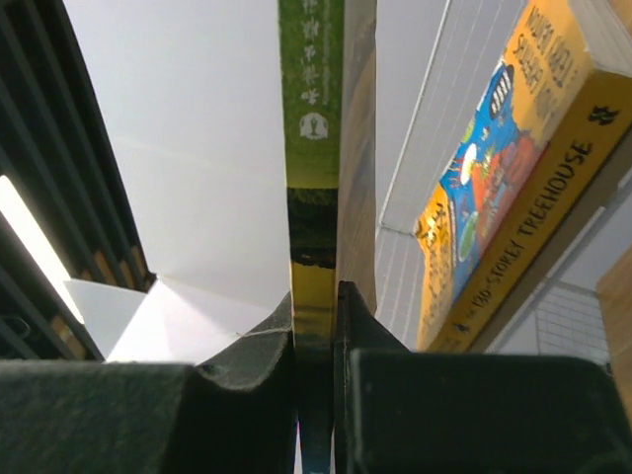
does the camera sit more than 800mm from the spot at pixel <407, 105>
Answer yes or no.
No
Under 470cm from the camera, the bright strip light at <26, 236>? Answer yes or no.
Yes
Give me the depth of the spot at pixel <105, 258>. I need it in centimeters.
286.2cm
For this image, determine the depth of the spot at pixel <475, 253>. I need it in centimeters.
20.1cm
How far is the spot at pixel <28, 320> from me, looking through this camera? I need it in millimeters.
2402mm
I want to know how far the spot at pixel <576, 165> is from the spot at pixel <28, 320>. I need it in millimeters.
2832mm
